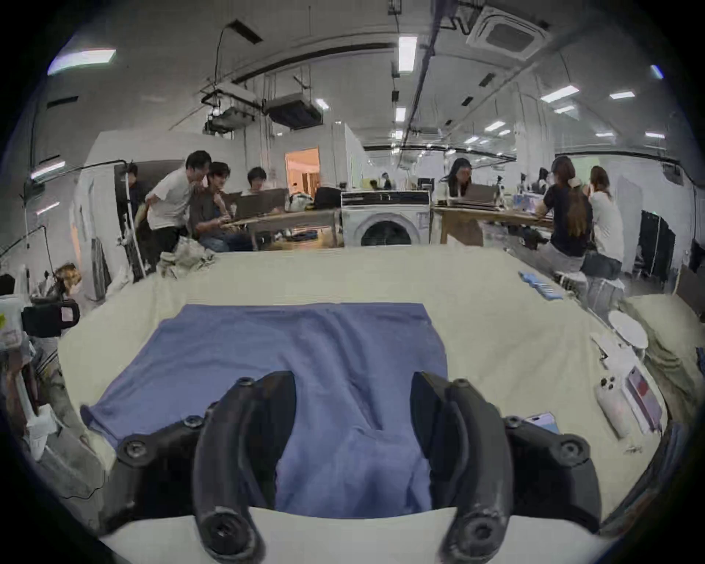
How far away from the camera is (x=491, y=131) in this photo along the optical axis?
4964 mm

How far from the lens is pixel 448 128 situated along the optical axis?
18.908 ft

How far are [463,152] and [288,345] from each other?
8.653m

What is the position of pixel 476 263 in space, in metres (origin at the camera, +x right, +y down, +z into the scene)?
(0.481, -0.072, 0.716)

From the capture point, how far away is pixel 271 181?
5586 mm

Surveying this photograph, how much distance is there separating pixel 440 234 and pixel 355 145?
6324 mm

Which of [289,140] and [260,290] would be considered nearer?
[260,290]

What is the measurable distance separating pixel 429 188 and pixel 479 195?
1.649ft

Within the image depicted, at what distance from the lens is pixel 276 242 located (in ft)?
6.536

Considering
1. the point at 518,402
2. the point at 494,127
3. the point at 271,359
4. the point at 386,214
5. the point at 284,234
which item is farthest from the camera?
the point at 494,127

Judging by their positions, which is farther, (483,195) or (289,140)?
(289,140)

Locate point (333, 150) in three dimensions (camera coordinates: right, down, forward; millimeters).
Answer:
(-553, -3880, 5347)

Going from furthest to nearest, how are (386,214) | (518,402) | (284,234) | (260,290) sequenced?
(284,234) > (386,214) > (260,290) > (518,402)

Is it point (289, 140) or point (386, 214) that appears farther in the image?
point (289, 140)

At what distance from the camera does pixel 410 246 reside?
3.211 feet

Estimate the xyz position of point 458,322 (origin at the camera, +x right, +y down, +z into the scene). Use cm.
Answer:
(22.1, 8.4, 39.7)

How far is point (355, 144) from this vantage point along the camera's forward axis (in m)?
6.014

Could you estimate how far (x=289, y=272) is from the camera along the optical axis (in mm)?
748

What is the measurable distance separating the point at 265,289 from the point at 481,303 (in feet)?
2.011

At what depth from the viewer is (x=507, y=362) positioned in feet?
0.899

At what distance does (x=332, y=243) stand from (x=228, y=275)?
38.66 inches

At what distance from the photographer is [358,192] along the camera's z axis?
1.280 metres

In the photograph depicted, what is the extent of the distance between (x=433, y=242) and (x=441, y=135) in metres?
7.448
